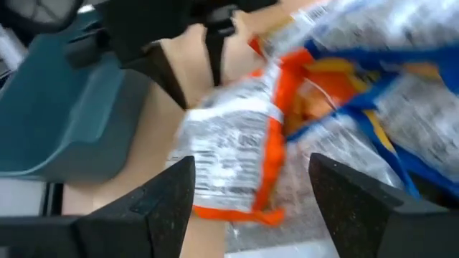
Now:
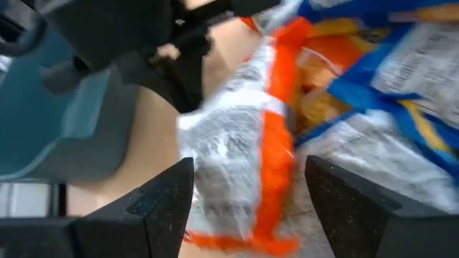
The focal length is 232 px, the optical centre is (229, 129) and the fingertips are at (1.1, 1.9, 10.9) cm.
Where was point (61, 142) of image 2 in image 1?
[70, 145]
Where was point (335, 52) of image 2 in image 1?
[333, 87]
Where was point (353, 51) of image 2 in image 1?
[350, 88]
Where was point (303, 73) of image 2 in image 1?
[303, 102]
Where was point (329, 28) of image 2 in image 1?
[329, 66]
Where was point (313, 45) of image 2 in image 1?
[313, 78]
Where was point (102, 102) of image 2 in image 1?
[114, 101]
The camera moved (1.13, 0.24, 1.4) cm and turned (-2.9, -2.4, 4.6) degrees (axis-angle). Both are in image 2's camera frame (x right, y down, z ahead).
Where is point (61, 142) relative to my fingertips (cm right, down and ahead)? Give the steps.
Same point in image 1: (70, 145)
Lens distortion: small
With the camera's turn undone = (70, 145) rotated by (2.9, 2.4, -4.6) degrees = (86, 145)
Disparity in x = 86 − 61 = 25 px
Pixels from centre = 86 − 229 = -143 px
Depth = (focal length × move right − pixels from centre × move ahead) ÷ disparity = (232 × 1.13 − (-143) × 1.4) ÷ 25 = (262.16 − (-200.2)) ÷ 25 = 462.36 ÷ 25 = 18.5 cm
Right of the camera ≈ -13.6 cm
Down from the camera ≈ 1.1 cm
Offset = (right, down, depth) − fingertips = (-13.6, 1.1, 18.5) − (1.1, 1.9, 10.9) = (-14.7, -0.8, 7.6) cm
If I closed now, would that point be between the fingertips? no
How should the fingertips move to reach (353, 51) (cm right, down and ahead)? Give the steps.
Same point in image 1: (350, 88)
Lens distortion: small, but the shift is too small to rely on once the turn is undone
Depth ≈ 13.5 cm
Right of the camera = (x − centre x) × depth ÷ focal length = (353 − 229) × 13.5 ÷ 232 = 7.2 cm
Down from the camera = (y − centre y) × depth ÷ focal length = (51 − 129) × 13.5 ÷ 232 = -4.5 cm
Offset = (right, down, depth) − fingertips = (7.2, -4.5, 13.5) − (1.1, 1.9, 10.9) = (6.1, -6.4, 2.6) cm
If I closed now, would that point be between the fingertips? no
